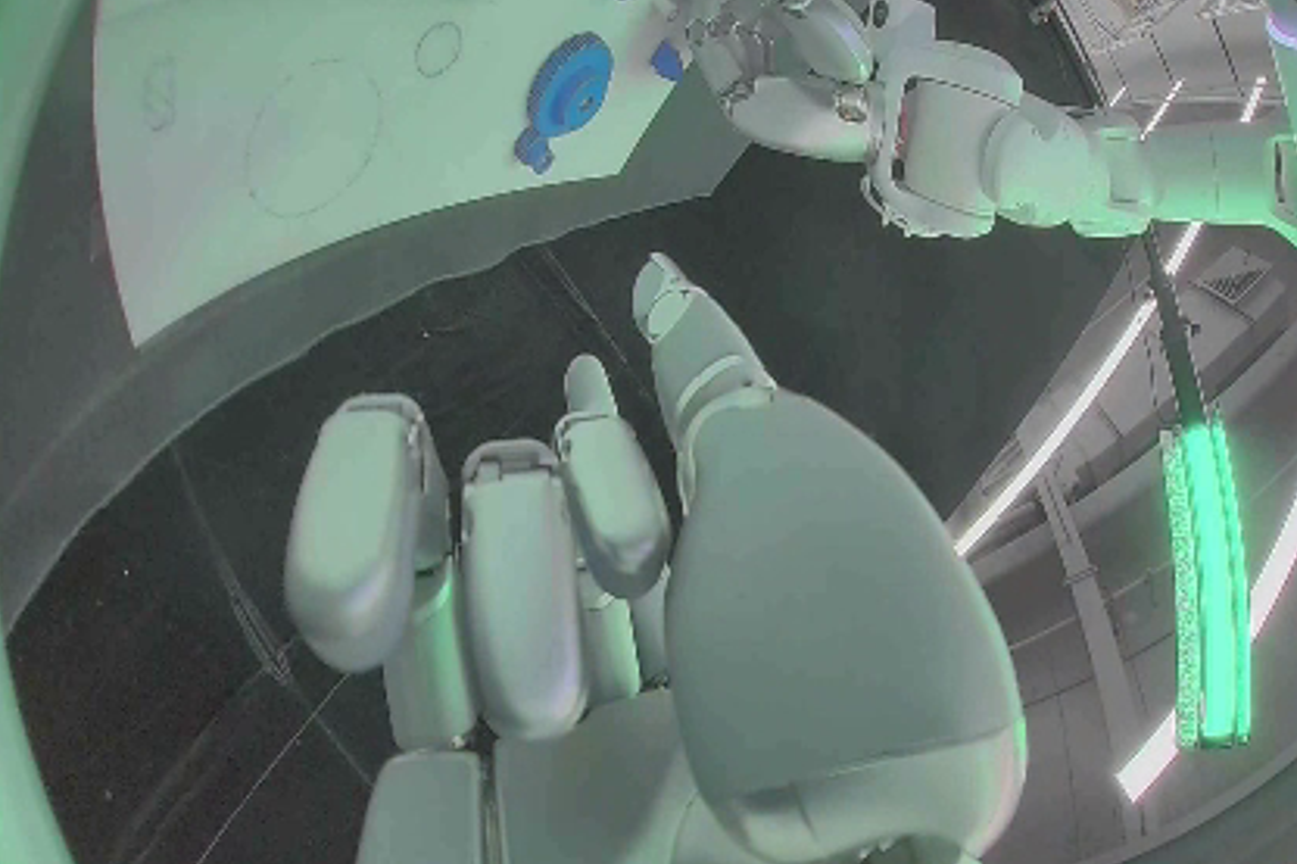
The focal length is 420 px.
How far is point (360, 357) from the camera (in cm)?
61.8
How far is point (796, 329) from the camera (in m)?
1.143
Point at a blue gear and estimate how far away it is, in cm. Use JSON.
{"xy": [572, 79], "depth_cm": 21.1}
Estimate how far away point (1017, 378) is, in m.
1.153
